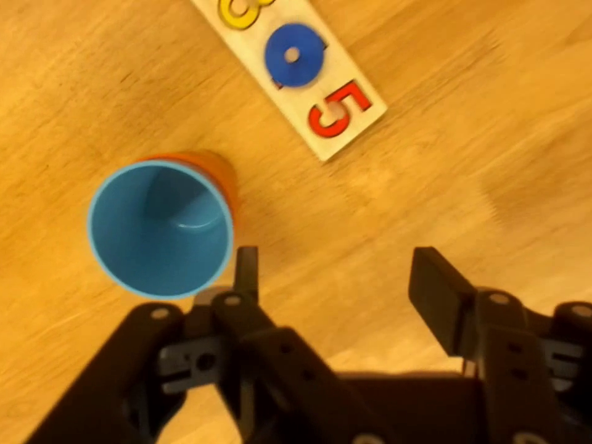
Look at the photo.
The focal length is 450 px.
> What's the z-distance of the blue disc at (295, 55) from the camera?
about 28.5 cm
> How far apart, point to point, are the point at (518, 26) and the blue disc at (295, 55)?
about 14.0 cm
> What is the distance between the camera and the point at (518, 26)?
about 29.5 cm
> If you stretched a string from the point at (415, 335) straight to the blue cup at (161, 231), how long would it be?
about 21.2 cm
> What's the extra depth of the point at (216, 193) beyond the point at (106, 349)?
about 14.2 cm
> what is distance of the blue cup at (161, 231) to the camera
about 31.4 cm
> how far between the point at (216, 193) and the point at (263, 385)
about 15.9 cm
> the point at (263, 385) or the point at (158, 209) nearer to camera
the point at (263, 385)
